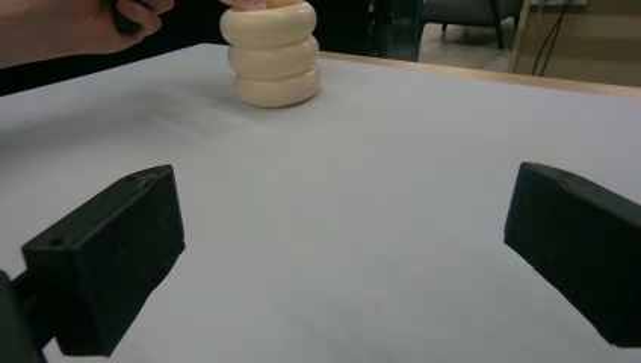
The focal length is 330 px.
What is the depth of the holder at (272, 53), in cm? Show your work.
Actual size: about 9.6 cm
Edges: (229, 56), (318, 51)
Size in the image = sqrt((318 - 229)^2 + (56 - 51)^2) = 89 px
Distance = focal length * actual size / size in the image = 330 * 9.6 / 89 = 35.6 cm
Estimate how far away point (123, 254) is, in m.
0.066
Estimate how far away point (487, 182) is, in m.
0.229
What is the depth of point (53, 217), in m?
0.236
